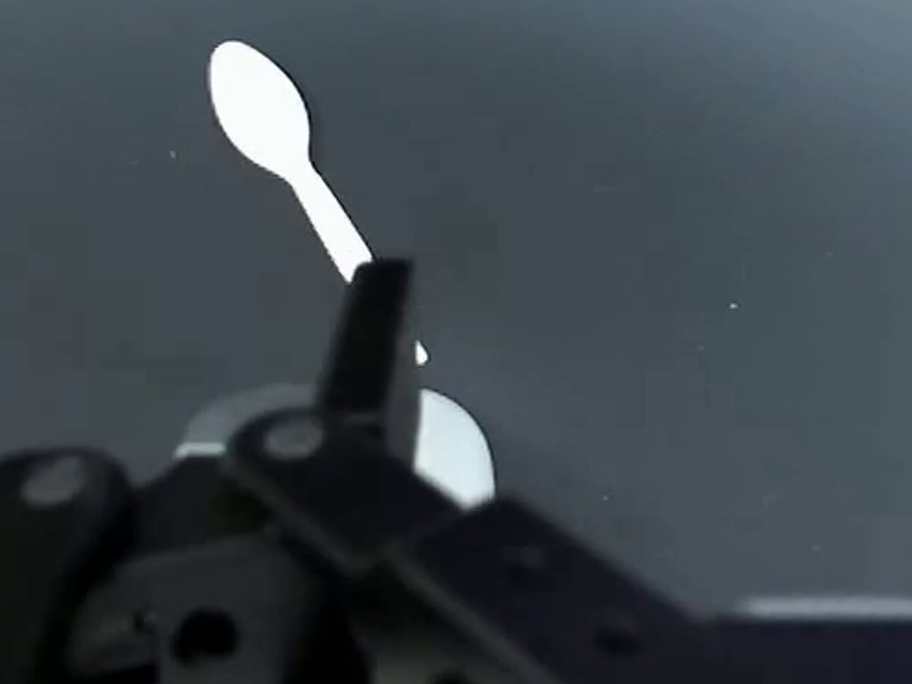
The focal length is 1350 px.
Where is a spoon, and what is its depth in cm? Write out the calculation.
Position in the image: (254, 96)
Edges: (212, 53), (352, 221)
Span in the image = √((352 - 212)² + (221 - 53)²) = 219 px
Physical span ≈ 8.3 cm
Distance from the camera = focal length × physical span / span in the image = 1350 × 8.3 / 219 = 51.2 cm
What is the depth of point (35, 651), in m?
0.089
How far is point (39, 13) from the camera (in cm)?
50.4
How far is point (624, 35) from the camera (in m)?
0.505
